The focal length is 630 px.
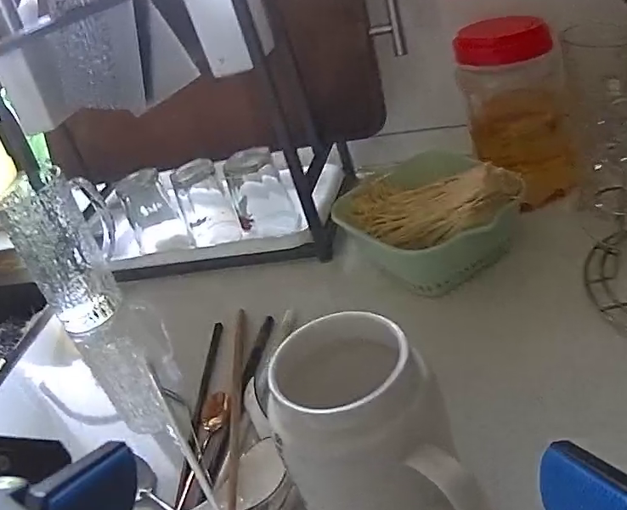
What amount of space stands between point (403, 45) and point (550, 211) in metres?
0.21

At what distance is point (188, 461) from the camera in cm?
41.9

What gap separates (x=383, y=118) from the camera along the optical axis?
1.971 ft

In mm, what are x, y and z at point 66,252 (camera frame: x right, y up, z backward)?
(-244, 5, -593)

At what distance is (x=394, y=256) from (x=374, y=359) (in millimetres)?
173

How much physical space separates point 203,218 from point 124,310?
0.13 metres

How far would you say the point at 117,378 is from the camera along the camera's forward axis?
0.54 metres

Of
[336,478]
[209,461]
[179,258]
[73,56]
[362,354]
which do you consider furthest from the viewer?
[179,258]

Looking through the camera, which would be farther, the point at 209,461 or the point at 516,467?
the point at 209,461

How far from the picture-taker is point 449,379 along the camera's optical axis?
0.43m

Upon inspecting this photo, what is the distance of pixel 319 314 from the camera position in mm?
537

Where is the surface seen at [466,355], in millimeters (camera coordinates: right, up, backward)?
(110, -72, -444)

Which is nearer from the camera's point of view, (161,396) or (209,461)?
(209,461)

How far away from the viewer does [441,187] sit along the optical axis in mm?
501

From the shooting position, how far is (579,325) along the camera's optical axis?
0.43m

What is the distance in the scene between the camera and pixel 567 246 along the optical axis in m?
0.51

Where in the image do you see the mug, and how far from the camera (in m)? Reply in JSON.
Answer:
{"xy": [359, 429], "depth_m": 0.269}

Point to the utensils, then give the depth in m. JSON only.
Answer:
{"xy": [210, 441], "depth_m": 0.445}

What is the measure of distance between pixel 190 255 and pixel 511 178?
33.9cm
